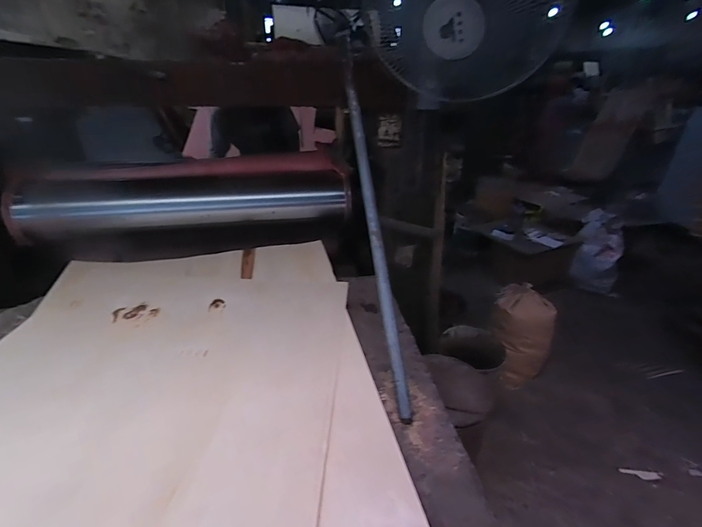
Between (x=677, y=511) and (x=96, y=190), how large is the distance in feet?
8.458

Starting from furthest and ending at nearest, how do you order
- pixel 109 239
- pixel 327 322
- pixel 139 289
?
1. pixel 109 239
2. pixel 139 289
3. pixel 327 322

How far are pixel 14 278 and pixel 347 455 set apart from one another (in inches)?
50.48

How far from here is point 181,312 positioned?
102.9 centimetres

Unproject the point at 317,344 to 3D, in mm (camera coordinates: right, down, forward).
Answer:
(-89, 212, 943)

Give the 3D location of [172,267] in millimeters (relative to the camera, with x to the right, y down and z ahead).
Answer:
(-616, 13, 1236)

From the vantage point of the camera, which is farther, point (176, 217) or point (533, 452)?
point (533, 452)

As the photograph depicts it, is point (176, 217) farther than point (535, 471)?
No

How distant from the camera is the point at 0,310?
3.791ft

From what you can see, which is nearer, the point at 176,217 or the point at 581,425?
the point at 176,217

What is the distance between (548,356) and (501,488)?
0.810 meters

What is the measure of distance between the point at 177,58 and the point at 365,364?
1.131 metres

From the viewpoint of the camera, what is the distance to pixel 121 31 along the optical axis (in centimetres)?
105.1

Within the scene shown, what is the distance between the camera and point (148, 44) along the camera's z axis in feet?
3.627

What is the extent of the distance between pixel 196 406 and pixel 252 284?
45.9 centimetres

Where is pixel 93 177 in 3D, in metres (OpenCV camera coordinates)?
(-0.913, -0.303, 1.270)

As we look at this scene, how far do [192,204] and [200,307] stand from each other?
0.542 meters

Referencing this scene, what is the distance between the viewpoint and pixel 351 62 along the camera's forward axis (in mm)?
1081

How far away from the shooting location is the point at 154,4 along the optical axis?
1.056 m

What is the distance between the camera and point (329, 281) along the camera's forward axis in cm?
117.0

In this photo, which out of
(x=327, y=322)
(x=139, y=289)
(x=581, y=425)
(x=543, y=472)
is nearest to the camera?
(x=327, y=322)

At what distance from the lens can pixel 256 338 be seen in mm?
955

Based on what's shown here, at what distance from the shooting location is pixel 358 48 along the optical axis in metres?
1.071
